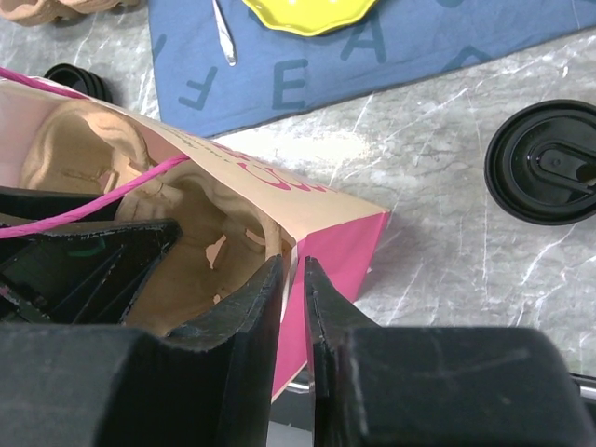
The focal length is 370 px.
| range to the round black lid at (541, 154) from gripper tips | 0.211m |
